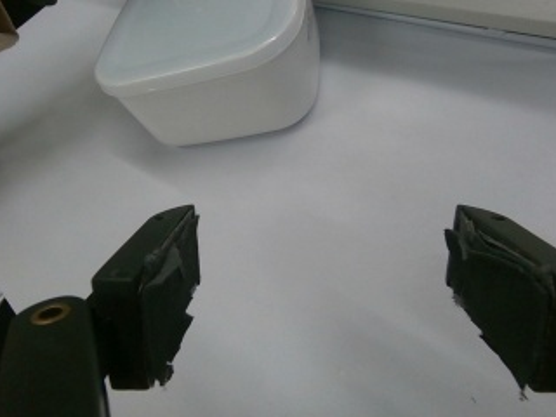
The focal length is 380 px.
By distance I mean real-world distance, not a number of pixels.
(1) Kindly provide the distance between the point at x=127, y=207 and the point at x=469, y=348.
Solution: That's roughly 20.9 centimetres.
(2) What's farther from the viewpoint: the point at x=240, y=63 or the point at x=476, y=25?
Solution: My answer is the point at x=476, y=25.
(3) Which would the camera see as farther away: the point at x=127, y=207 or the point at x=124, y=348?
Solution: the point at x=127, y=207
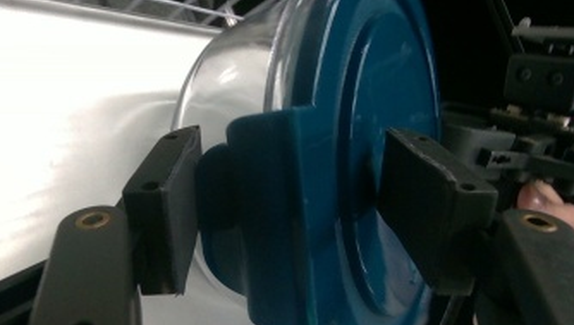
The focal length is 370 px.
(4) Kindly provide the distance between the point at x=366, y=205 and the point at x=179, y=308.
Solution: That's roughly 29.6 centimetres.
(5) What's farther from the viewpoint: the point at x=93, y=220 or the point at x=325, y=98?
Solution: My answer is the point at x=325, y=98.
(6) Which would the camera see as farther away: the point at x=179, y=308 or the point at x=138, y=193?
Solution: the point at x=179, y=308
